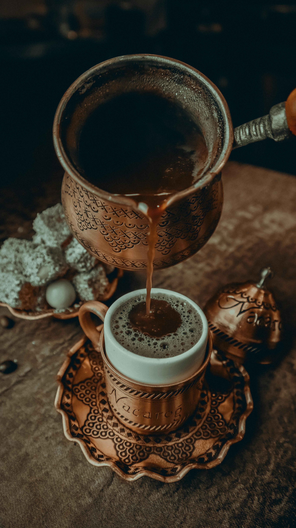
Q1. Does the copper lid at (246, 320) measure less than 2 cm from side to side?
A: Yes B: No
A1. B

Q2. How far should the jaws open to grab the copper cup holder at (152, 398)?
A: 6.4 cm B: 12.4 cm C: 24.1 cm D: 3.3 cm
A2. A

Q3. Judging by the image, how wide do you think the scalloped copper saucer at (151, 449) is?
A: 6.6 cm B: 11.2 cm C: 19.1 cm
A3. B

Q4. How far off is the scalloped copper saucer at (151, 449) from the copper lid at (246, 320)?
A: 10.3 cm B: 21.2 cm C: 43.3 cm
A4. A

